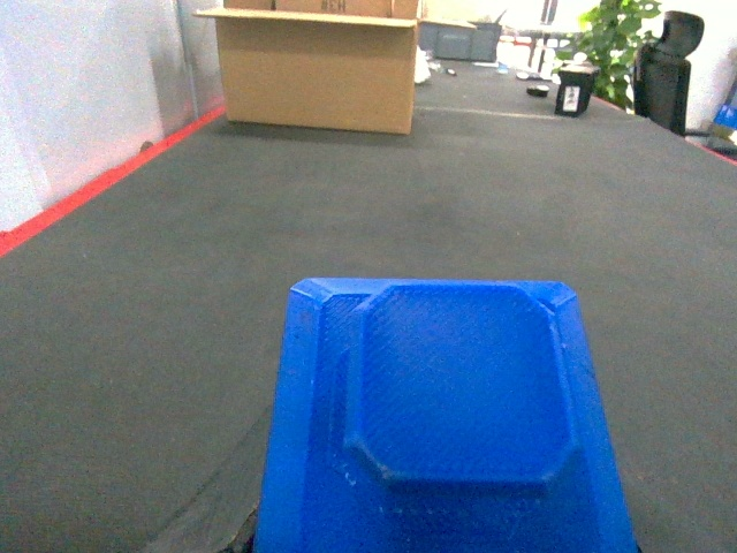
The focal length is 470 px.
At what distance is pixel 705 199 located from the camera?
0.879 m

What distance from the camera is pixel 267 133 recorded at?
3.623ft

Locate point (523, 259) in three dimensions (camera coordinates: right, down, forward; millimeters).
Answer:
(193, -39, 626)

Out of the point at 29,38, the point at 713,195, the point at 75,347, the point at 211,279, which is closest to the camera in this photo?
the point at 75,347

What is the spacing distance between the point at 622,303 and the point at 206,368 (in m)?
0.458

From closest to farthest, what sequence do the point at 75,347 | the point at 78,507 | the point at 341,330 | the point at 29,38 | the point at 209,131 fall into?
1. the point at 341,330
2. the point at 78,507
3. the point at 75,347
4. the point at 29,38
5. the point at 209,131

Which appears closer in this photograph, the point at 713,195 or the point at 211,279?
the point at 211,279

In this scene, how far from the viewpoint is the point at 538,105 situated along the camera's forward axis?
1642 millimetres

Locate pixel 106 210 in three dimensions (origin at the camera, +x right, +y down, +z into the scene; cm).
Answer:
(-40.7, -11.7, 69.3)

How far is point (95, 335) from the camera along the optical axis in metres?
0.446

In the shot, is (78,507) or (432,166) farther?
(432,166)

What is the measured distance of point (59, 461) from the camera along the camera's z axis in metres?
0.330

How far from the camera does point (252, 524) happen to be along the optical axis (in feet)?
0.216

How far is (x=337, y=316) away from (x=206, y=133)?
1141mm

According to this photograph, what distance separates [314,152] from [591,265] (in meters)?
0.618

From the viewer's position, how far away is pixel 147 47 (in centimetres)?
95.3

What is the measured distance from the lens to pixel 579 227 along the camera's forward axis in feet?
2.408

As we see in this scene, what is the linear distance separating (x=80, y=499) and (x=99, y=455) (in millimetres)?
34

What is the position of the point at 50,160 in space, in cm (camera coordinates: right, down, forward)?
(-50.5, -19.7, 71.1)

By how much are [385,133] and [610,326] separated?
2.687ft

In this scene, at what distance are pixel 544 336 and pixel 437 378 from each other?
0.017m

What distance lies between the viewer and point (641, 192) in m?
0.892
